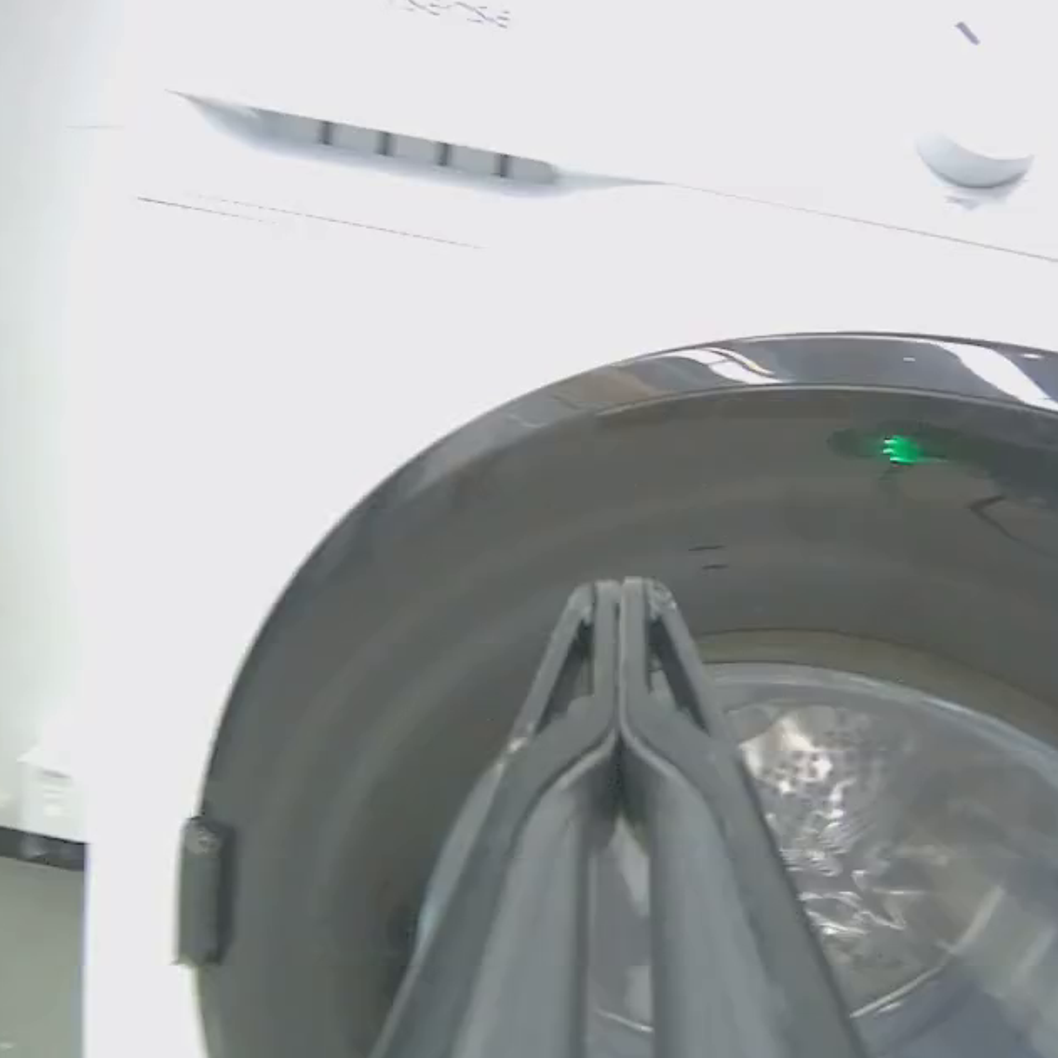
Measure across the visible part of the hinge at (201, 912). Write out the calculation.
True span ~ 6.0 cm
Opposite edges: (199, 966), (205, 820)
Span in the image = sqrt((205 - 199)**2 + (966 - 820)**2) = 146 px
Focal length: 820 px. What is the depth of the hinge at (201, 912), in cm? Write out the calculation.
Distance from the camera = focal length * true span / span in the image = 820 * 6.0 / 146 = 33.7 cm
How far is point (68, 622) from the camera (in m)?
0.937
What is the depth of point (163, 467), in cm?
31.6
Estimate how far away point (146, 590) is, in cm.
32.8
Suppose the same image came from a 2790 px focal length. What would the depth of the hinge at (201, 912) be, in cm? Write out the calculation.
Distance from the camera = focal length * true span / span in the image = 2790 * 6.0 / 146 = 114.7 cm
